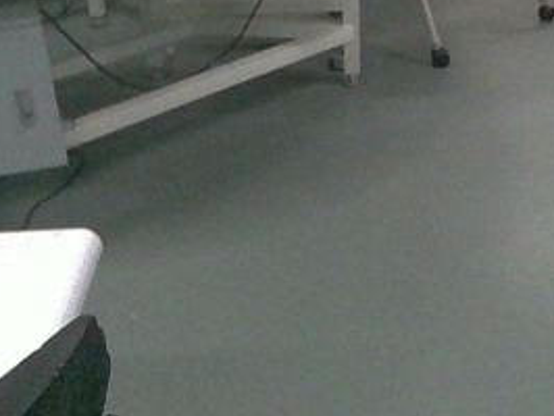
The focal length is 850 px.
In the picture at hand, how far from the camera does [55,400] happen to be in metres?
0.092

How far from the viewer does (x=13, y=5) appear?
5.395ft

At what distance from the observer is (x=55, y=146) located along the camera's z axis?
1.737 meters

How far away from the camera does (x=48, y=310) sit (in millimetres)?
494

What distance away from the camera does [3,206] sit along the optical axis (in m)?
1.961

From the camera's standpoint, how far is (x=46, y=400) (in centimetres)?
9.1

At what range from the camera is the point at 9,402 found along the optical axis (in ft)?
0.289
